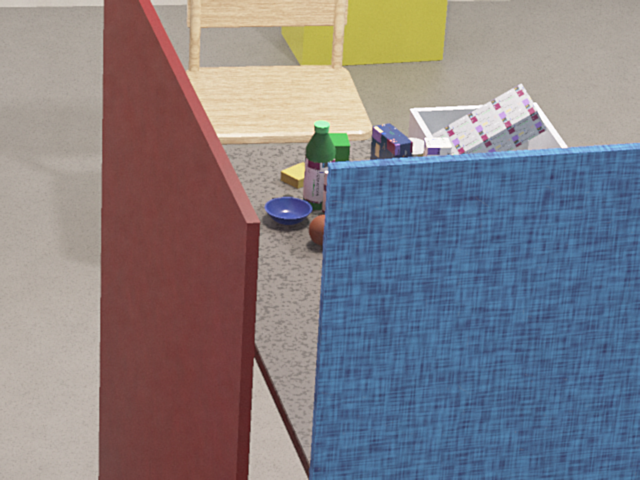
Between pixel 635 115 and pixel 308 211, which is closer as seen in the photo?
pixel 308 211

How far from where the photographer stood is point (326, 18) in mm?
6259

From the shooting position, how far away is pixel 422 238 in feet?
11.72

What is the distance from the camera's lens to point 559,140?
182.17 inches

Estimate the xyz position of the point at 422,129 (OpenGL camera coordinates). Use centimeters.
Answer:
(19.9, 21.4, -463.9)

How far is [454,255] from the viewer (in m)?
3.60

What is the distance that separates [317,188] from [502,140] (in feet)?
1.19

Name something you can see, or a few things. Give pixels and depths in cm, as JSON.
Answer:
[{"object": "box", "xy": [495, 125], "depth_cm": 452.0}, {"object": "bottle", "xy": [317, 164], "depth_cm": 452.9}]

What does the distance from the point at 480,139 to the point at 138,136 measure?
660mm

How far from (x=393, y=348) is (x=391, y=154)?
0.85m

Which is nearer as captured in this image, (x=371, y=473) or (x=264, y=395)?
(x=371, y=473)

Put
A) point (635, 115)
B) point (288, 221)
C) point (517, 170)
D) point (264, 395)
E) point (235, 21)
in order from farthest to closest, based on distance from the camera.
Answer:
point (635, 115) → point (235, 21) → point (264, 395) → point (288, 221) → point (517, 170)

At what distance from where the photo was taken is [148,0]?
4.22m

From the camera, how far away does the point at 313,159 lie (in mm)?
4528

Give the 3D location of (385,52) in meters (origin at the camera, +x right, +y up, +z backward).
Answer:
(0.206, 0.588, -7.503)

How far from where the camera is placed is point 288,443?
218.10 inches

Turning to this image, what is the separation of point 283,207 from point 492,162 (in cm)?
106.6

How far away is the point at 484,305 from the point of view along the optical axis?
11.993 ft
